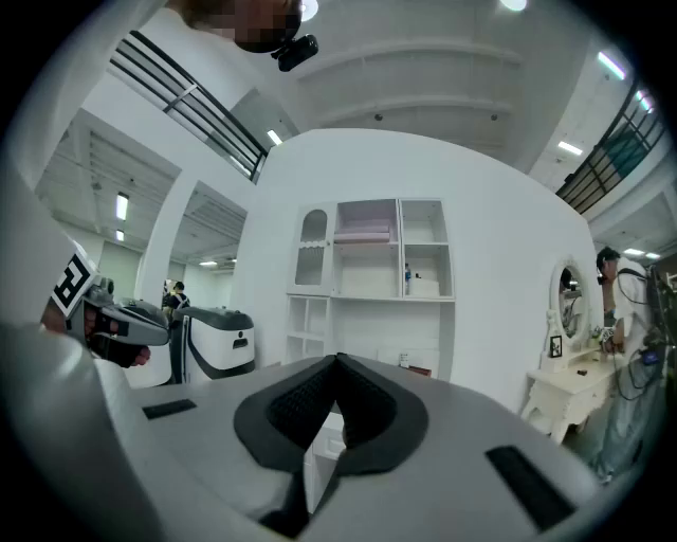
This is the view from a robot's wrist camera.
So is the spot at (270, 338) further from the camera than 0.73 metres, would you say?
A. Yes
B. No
A
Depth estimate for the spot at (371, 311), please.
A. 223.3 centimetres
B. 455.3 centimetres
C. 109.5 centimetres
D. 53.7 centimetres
C
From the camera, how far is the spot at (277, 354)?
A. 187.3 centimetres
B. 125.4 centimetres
B
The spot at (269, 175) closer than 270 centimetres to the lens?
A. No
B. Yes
B
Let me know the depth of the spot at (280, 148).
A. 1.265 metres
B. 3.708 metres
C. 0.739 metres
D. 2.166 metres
D
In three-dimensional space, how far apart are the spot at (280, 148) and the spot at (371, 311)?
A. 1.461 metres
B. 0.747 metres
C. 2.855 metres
C
